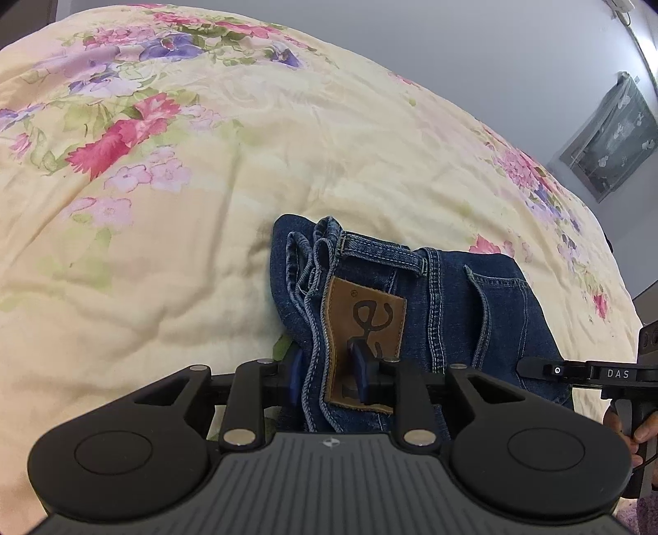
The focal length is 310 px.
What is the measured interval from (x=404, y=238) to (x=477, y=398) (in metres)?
0.20

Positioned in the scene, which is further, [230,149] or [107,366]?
[230,149]

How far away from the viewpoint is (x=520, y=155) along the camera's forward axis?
69.4 cm

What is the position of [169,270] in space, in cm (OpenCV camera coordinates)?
(-8.5, -0.2, 14.6)

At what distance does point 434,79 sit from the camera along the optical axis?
145.4 centimetres

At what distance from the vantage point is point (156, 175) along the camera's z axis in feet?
0.56

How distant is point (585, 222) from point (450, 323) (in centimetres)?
90.2

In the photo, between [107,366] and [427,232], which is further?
[427,232]

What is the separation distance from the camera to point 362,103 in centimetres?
38.9

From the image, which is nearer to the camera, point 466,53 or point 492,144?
point 492,144

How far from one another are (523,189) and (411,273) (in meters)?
0.54

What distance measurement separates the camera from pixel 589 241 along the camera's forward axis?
637 mm

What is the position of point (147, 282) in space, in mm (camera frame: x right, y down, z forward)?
(-93, 4, 137)

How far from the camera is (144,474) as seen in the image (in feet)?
0.14

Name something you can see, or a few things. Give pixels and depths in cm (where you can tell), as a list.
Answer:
- cream floral quilt [205,197]: 17.8 cm
- dark framed panel [612,136]

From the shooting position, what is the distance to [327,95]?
0.35m

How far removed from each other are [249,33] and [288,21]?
1.27 metres

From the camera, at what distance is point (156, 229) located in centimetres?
15.3
